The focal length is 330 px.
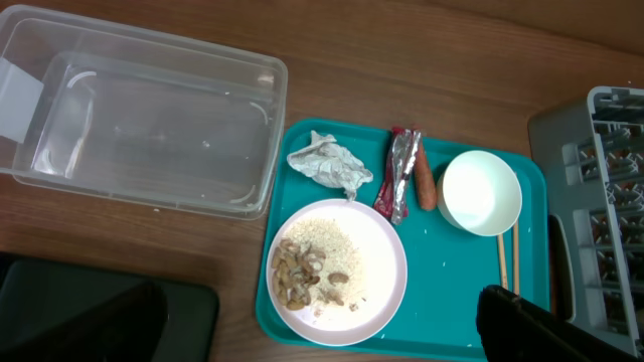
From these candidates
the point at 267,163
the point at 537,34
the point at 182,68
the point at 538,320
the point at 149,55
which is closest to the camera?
the point at 538,320

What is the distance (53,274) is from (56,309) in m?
0.04

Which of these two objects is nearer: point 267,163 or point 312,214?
point 267,163

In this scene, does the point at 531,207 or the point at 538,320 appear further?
the point at 531,207

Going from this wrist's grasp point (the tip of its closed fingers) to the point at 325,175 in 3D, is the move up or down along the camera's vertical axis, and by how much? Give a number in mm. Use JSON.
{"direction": "up", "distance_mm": 42}

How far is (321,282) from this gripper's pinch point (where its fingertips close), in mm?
345

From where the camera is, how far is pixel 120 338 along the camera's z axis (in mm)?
75

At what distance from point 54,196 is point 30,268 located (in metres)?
0.09

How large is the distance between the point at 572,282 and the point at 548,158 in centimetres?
18.3

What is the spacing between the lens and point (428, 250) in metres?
0.47

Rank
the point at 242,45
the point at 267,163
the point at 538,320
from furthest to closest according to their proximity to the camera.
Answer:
the point at 242,45
the point at 267,163
the point at 538,320

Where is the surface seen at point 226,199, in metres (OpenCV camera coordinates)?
(-0.129, 0.024, 0.440)

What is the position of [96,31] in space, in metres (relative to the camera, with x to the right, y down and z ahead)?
(-0.261, -0.173, 0.372)

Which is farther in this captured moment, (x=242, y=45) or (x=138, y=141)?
(x=242, y=45)

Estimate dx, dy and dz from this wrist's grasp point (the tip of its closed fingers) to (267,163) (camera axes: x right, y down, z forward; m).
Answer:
(-0.060, -0.054, 0.264)

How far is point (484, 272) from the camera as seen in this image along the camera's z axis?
47.5cm

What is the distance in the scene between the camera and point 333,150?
45.5 cm

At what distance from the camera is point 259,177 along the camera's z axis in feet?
1.48

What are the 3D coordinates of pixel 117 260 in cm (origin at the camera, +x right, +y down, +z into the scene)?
(-25.9, 9.9, 40.8)

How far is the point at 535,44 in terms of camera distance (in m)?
0.58

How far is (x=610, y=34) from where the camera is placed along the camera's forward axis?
57.9cm

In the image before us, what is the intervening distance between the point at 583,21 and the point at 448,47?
0.24m

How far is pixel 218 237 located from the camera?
17.03 inches

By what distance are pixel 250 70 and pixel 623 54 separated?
0.68 meters

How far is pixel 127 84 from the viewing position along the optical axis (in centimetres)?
45.1

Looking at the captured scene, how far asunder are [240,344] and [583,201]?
0.50m

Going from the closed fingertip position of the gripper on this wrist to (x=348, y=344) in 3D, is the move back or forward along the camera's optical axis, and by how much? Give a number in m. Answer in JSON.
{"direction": "forward", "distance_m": 0.313}
